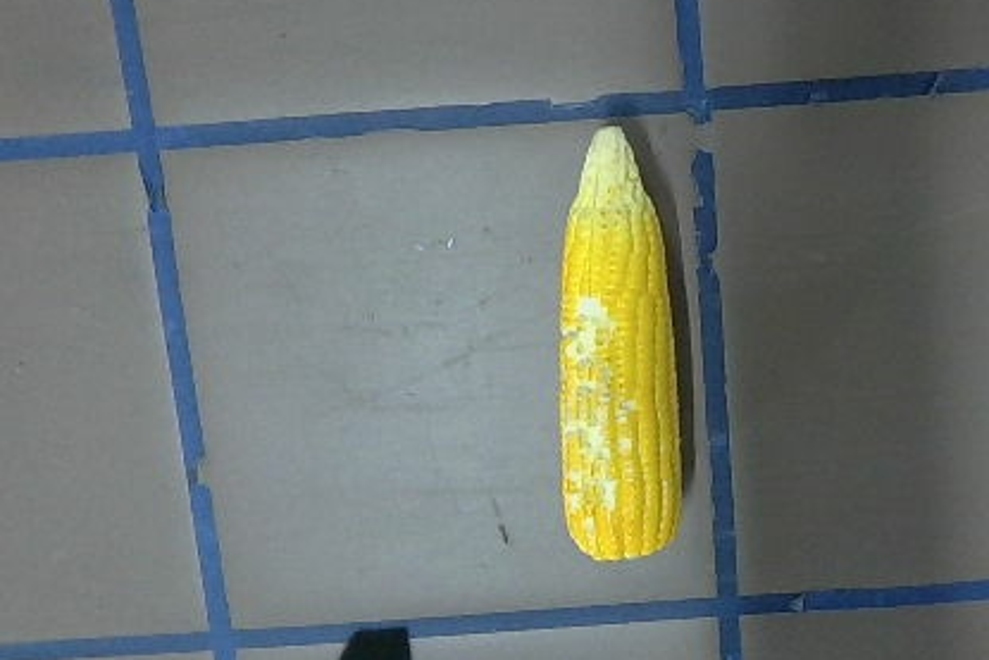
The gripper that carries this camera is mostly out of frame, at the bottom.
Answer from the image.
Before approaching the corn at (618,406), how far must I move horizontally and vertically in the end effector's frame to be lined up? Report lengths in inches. left: 1.1, down: 1.5
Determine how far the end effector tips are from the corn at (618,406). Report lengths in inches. 12.0
